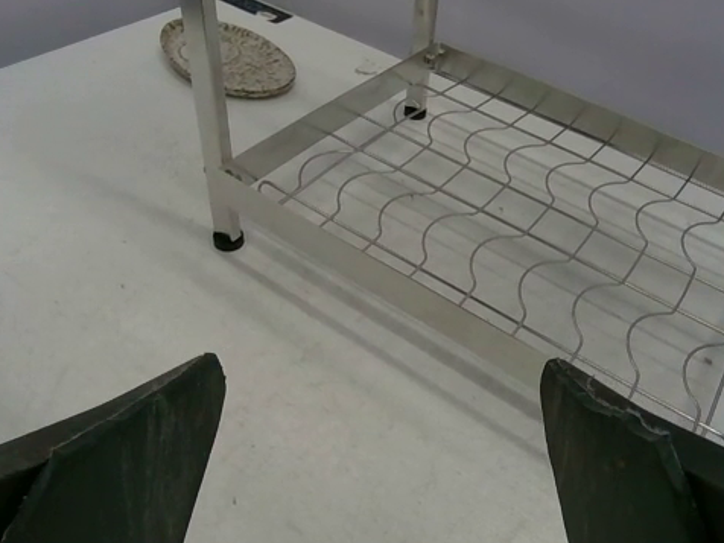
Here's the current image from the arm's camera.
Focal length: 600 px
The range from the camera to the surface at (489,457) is 348 millimeters.
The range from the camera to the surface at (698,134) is 570 millimeters.
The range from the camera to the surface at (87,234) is 472 millimeters.
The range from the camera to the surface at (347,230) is 485 millimeters.
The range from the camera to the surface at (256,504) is 324 millimeters.
